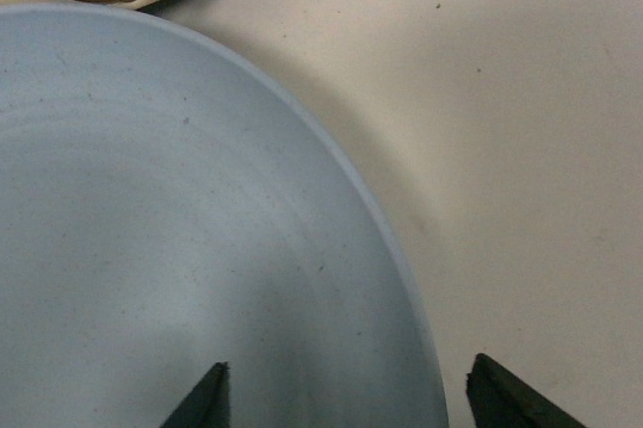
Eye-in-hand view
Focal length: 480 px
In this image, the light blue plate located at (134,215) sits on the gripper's left.
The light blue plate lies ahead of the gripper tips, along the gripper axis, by 4.5 cm.
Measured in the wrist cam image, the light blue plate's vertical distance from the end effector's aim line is 1.5 cm up.
